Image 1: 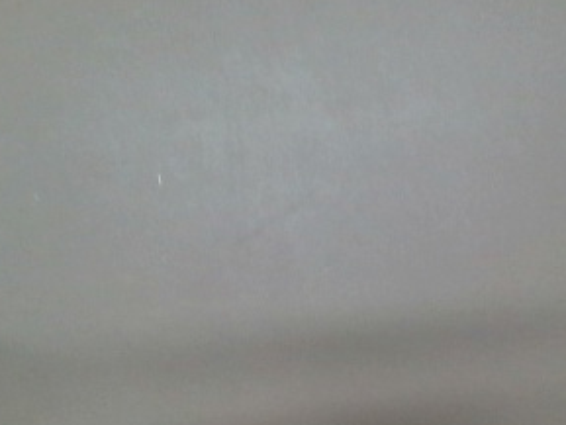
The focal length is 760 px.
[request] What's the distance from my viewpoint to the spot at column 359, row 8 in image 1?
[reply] Roughly 21.7 in
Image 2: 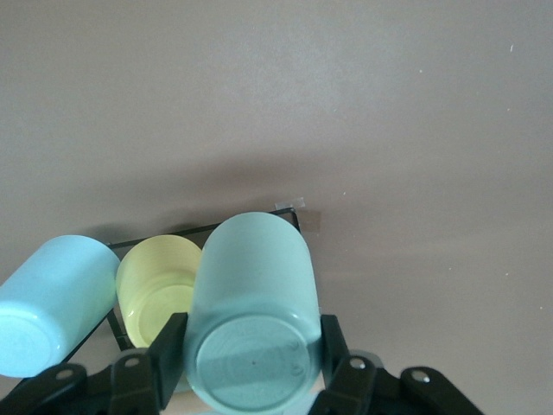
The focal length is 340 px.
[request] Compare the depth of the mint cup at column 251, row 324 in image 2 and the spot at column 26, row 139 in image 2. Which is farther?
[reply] The spot at column 26, row 139 in image 2
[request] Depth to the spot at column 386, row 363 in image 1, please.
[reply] Roughly 21.7 in
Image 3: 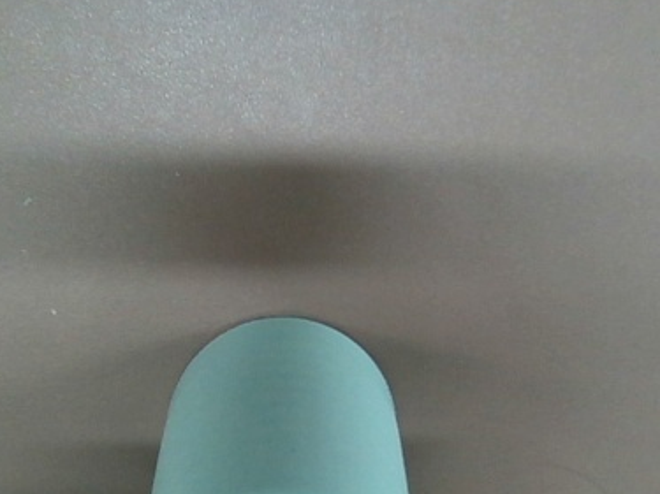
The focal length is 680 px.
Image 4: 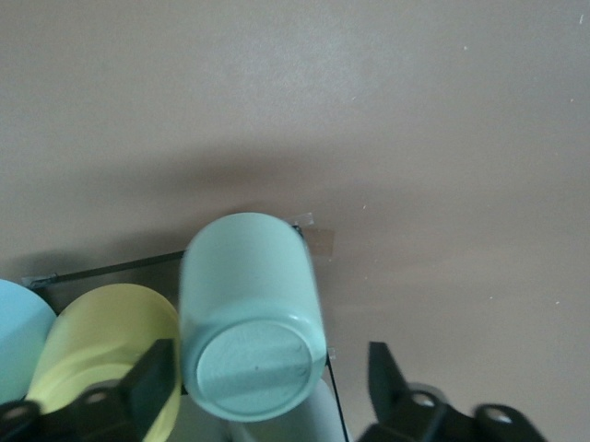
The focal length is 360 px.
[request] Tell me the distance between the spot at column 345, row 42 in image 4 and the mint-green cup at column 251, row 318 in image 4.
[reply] Roughly 8.2 in
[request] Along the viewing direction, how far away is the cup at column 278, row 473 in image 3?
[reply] Roughly 5.2 in
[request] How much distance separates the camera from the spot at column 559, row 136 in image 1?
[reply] Roughly 21.5 in
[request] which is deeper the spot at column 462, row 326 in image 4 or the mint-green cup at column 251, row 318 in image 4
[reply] The spot at column 462, row 326 in image 4
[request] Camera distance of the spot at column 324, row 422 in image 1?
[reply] Roughly 21.8 in
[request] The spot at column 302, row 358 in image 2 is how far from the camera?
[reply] Roughly 5.1 in
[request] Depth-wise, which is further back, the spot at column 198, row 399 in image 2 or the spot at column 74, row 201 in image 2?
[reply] The spot at column 74, row 201 in image 2
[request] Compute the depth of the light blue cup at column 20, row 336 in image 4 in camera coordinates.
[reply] Roughly 7.1 in
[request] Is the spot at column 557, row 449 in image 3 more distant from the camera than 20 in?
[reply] No
